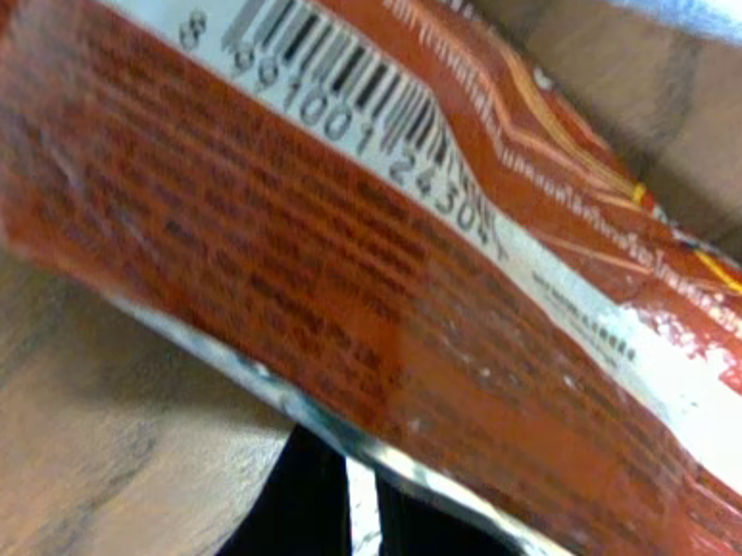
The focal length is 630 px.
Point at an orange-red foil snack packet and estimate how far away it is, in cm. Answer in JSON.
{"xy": [206, 99], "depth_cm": 7.0}
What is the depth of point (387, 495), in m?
0.06
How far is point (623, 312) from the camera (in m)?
0.08
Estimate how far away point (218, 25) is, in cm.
6.9
